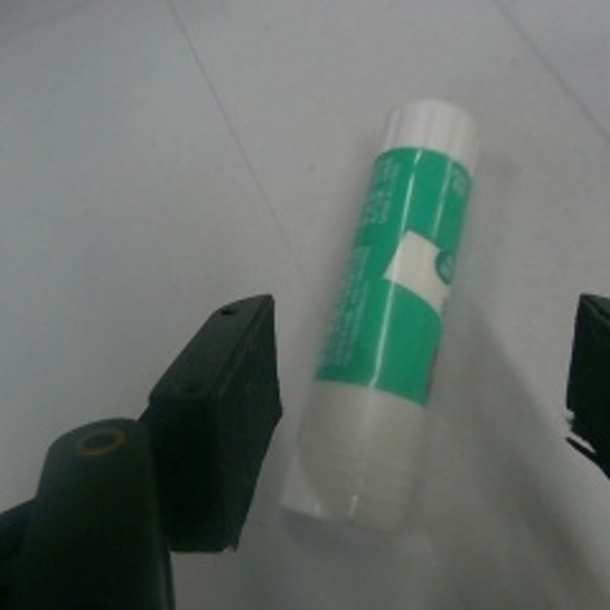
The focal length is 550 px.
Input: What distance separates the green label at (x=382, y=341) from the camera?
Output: About 10.6 centimetres.
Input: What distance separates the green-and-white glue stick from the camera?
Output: About 9.9 centimetres.
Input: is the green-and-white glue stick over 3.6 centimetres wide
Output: No.
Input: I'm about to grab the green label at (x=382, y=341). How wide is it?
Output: 2.1 centimetres
